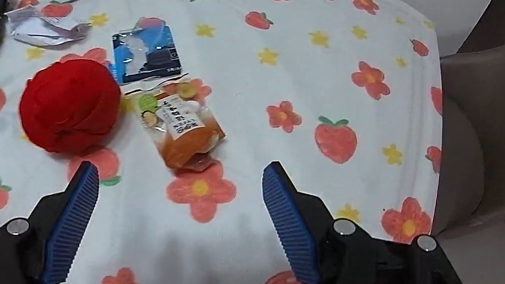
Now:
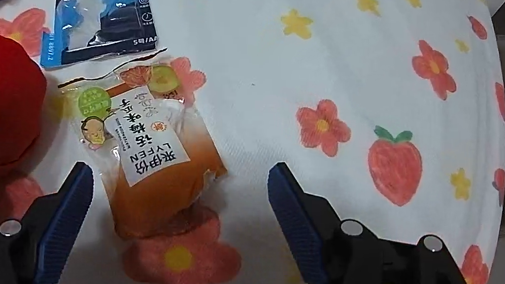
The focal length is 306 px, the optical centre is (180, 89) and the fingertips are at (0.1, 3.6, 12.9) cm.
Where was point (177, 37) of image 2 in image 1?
[193, 67]
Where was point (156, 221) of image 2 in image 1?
[188, 156]
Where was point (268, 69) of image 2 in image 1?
[249, 84]
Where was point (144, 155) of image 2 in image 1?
[181, 124]
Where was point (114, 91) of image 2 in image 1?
[159, 96]
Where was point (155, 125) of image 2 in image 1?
[185, 111]
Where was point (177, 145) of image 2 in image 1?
[198, 120]
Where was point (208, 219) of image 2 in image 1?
[216, 164]
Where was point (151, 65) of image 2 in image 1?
[179, 82]
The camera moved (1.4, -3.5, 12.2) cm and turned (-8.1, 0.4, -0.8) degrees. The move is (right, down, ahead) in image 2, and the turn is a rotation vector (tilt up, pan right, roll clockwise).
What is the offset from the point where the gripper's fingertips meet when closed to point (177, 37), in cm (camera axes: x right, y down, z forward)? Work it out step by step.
In image 1: (193, 67)
Lens distortion: small
With the camera's turn undone = (193, 67) rotated by (8.1, -0.4, 0.8) degrees = (192, 23)
Shift in x = 192 - 177 = 15 px
Pixels from centre = 192 - 180 = 12 px
Depth = (focal length · move right - pixels from centre · move ahead) / shift = (306 · 1.4 - 12 · 12.2) / 15 = (428.4 - 146.4) / 15 = 282 / 15 = 18.8 cm
Right of the camera = (x - centre x) · depth / focal length = (177 - 180) · 18.8 / 306 = -0.2 cm
Down from the camera = (y - centre y) · depth / focal length = (37 - 89) · 18.8 / 306 = -3.2 cm
Offset = (right, down, depth) - fingertips = (-0.2, -3.2, 18.8) - (0.1, 3.6, 12.9) = (-0.3, -6.8, 5.9) cm
Between the fingers? no
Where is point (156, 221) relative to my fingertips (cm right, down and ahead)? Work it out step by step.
In image 1: (188, 156)
Lens distortion: small
With the camera's turn undone = (188, 156) rotated by (8.1, -0.4, 0.8) degrees = (185, 112)
Shift in y = 112 - 221 = -109 px
Pixels from centre = 112 - 89 = 23 px
Depth = (focal length · move down - pixels from centre · move ahead) / shift = (306 · (-3.5) - 23 · 12.2) / (-109) = (-1071 - 280.6) / (-109) = -1351.6 / (-109) = 12.4 cm
Right of the camera ≈ -1.1 cm
Down from the camera ≈ 5.7 cm
Offset = (right, down, depth) - fingertips = (-1.1, 5.7, 12.4) - (0.1, 3.6, 12.9) = (-1.2, 2.1, -0.5) cm
Between the fingers? no
